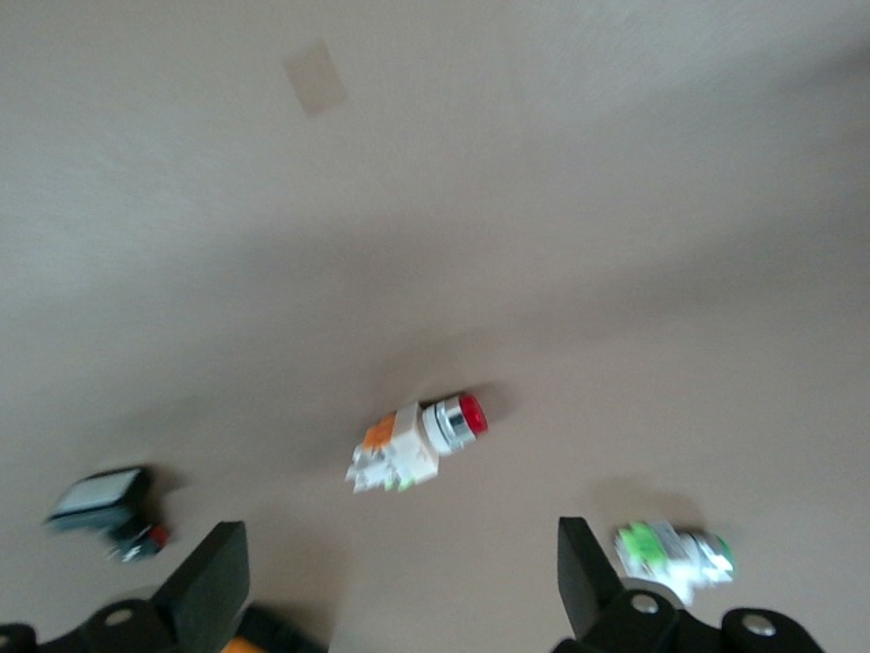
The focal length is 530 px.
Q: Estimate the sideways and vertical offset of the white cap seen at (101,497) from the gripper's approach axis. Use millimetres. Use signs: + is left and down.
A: [194, 50]
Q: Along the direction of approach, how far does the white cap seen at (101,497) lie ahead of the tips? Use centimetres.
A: 14.7
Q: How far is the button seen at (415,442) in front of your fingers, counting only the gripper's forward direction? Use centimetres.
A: 12.4
